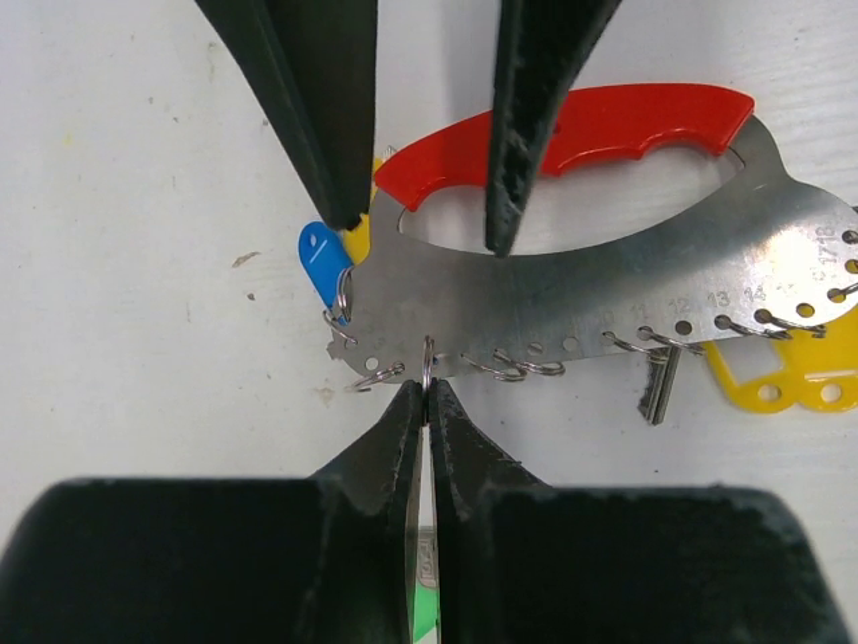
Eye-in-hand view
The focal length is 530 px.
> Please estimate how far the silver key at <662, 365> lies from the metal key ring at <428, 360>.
approx. 79 millimetres
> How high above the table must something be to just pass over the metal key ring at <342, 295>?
approx. 38 millimetres
